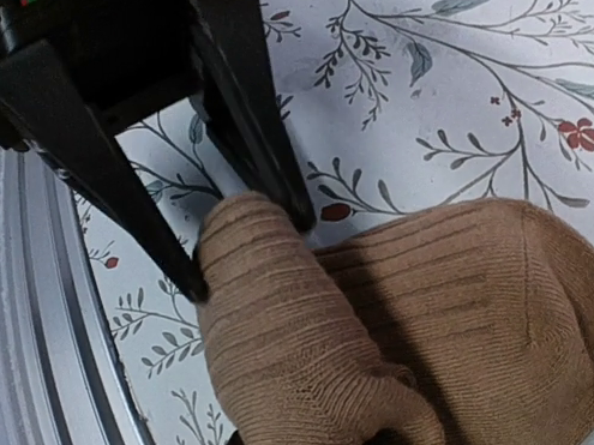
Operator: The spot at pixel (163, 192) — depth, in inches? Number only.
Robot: 7.0
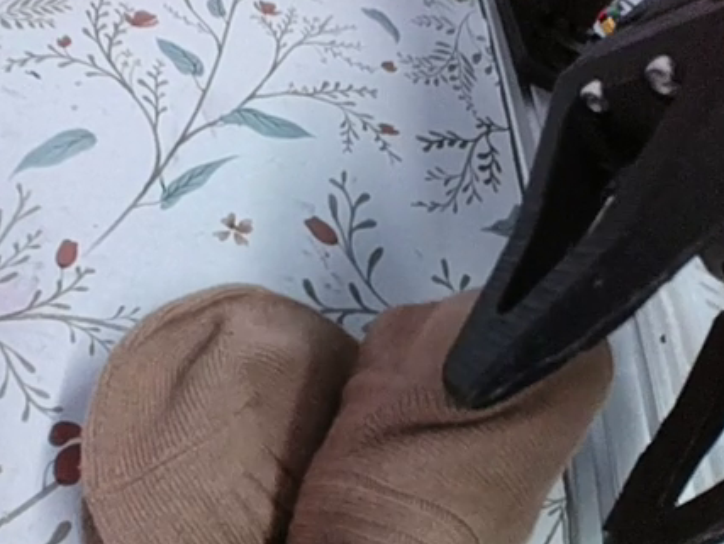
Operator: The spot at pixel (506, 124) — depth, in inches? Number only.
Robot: 9.6
